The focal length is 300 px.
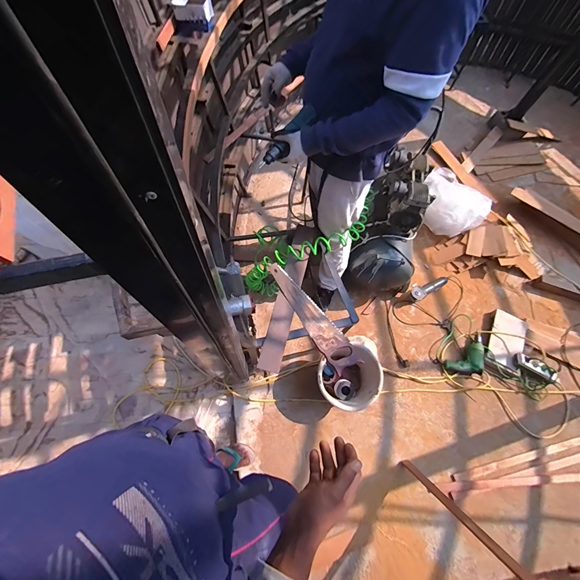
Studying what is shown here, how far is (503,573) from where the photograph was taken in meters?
1.17

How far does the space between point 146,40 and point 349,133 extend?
0.83m

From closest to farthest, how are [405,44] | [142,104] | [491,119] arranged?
[142,104], [405,44], [491,119]

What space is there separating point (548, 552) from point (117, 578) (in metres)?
1.80

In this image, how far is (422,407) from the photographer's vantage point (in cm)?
138.5

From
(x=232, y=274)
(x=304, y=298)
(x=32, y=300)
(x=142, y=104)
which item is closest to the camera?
(x=142, y=104)

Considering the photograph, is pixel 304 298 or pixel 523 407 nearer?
pixel 304 298

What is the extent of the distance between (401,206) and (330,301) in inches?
22.18

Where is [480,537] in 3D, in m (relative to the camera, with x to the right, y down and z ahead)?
(0.637, 0.826, 0.989)

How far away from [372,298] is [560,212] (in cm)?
131.0

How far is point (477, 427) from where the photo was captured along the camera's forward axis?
4.520 feet

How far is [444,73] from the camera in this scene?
24.69 inches

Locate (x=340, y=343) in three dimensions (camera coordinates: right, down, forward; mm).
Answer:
(176, 185, 1029)

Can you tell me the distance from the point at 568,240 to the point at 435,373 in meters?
1.21

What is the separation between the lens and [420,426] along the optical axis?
53.14 inches

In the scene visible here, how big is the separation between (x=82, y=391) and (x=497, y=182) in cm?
263.6

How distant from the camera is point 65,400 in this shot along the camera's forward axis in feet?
4.30

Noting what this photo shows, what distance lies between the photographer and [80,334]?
140.7 cm

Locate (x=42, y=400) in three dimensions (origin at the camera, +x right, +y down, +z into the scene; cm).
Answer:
(-109.1, 48.9, 130.4)

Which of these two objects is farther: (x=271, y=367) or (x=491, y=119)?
(x=491, y=119)

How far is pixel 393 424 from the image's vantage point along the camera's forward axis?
134.9 centimetres

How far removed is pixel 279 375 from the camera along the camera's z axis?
4.564ft

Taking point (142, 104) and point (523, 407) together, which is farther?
point (523, 407)
